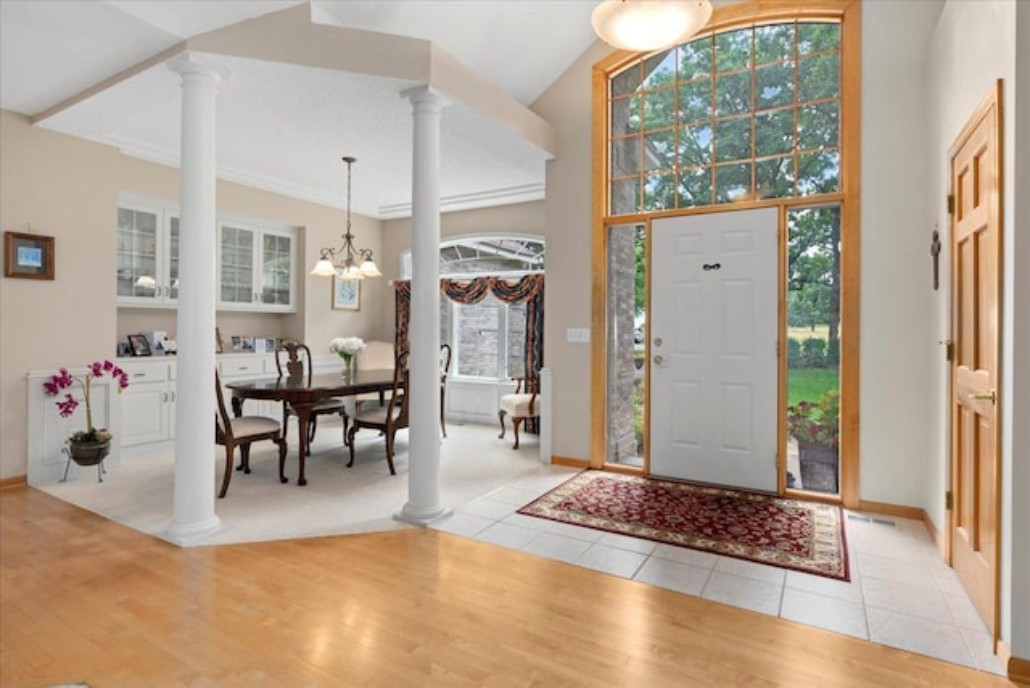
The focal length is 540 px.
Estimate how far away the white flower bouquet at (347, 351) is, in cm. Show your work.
Edges: (329, 347), (365, 347)
Real size ≈ 32.8 cm
Size in the image = 365 − 329 = 36 px
Distance from the camera = focal length × real size ÷ size in the image = 540 × 32.8 ÷ 36 = 492.0 cm
